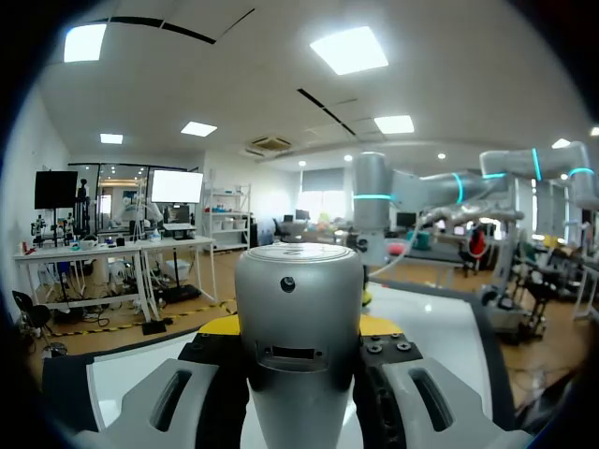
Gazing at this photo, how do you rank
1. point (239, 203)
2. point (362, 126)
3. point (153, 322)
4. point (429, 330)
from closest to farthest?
point (429, 330)
point (153, 322)
point (362, 126)
point (239, 203)

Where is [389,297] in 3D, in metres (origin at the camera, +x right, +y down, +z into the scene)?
(0.290, 0.226, 0.602)

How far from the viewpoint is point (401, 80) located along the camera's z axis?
1588 millimetres

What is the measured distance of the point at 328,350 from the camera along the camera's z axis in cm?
6.6

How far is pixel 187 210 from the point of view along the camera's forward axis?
2.032 metres

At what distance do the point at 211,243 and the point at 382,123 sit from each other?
3.040 m

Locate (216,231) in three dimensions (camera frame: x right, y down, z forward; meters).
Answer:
(-2.030, 0.003, 4.306)

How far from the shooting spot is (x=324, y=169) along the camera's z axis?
551.6 cm

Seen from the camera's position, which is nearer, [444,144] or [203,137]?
[444,144]

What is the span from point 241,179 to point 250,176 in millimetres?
322

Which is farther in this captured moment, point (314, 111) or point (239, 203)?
point (239, 203)

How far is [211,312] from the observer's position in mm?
1767

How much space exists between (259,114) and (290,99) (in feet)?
2.243

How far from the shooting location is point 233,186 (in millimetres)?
4952

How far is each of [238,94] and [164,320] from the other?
282.0cm

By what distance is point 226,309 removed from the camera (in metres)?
1.904

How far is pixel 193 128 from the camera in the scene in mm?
2896

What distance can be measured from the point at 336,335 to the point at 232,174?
213.28 inches

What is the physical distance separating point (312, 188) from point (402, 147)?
9.584 ft

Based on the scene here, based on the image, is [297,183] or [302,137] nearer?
[302,137]

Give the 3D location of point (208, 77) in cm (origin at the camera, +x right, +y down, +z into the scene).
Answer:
(-112.7, -181.9, 159.8)

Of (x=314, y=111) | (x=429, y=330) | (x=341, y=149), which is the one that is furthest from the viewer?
(x=341, y=149)

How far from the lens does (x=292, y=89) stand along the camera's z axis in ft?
6.757
